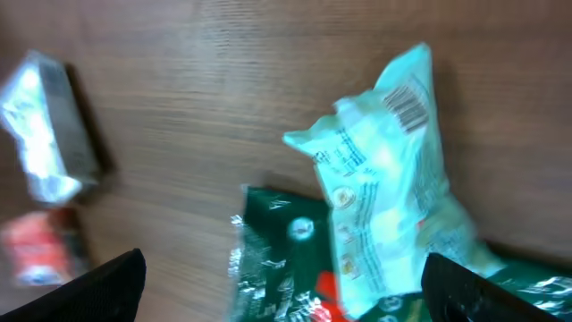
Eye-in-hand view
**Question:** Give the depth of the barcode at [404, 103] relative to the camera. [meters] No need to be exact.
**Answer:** It's 0.13 meters away.

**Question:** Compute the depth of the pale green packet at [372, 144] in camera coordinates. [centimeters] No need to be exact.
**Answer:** About 14 centimeters.

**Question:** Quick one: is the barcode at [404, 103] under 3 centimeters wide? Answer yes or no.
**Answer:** Yes.

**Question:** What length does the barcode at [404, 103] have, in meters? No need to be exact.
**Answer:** It comes to about 0.02 meters.

